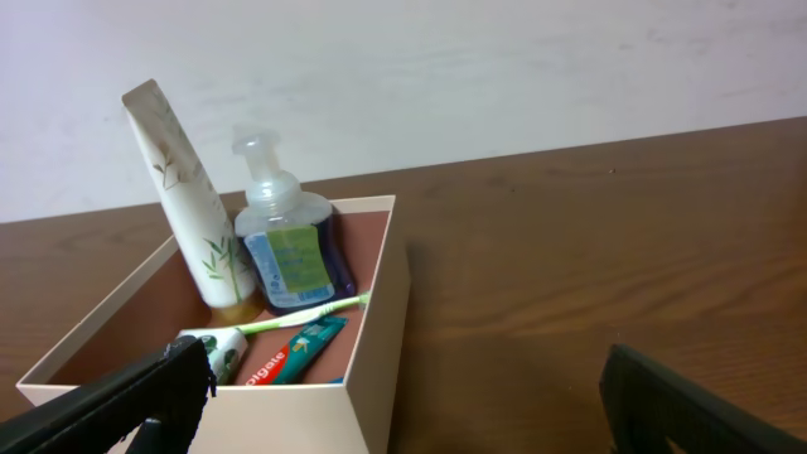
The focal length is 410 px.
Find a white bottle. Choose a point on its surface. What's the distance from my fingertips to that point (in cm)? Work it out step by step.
Where the fingertips would meet: pixel (398, 375), depth ≈ 9.5 cm
White bottle: pixel (217, 260), depth ≈ 32.5 cm
Ahead = object depth − fingertip depth = 32.5 − 9.5 = 23.0 cm
Right of the fingertips ≈ -14.5 cm
Down from the fingertips ≈ -0.7 cm
Distance = √(ahead² + right² + down²) = √(23.0² + (-14.5)² + (-0.7)²) = 27.2 cm
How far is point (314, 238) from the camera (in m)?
0.318
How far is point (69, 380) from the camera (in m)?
0.241
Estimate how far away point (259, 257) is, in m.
0.320
